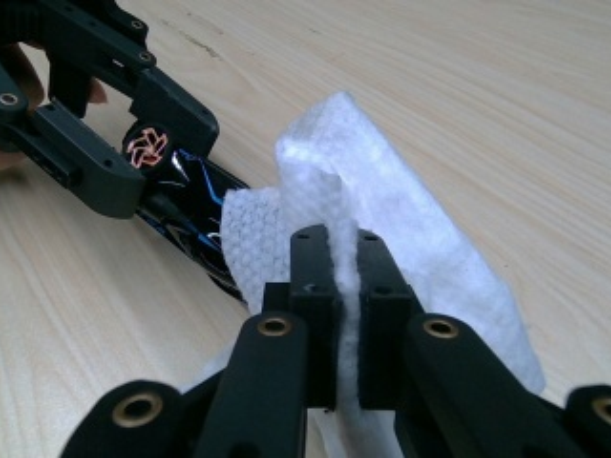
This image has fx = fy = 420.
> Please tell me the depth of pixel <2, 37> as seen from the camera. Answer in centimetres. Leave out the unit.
16.1
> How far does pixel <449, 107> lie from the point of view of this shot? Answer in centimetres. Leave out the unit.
26.9
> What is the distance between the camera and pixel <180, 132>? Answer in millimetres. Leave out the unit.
171
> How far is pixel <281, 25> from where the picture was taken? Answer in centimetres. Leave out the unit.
35.2
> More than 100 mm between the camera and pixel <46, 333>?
Yes.
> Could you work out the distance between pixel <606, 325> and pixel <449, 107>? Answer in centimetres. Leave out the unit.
15.5
